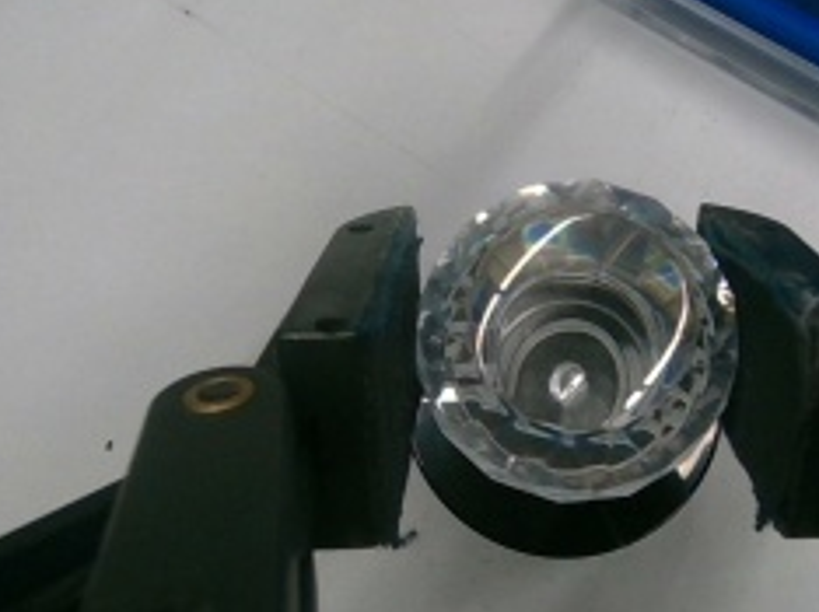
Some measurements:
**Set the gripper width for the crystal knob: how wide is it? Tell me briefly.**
I'd say 3.9 cm.

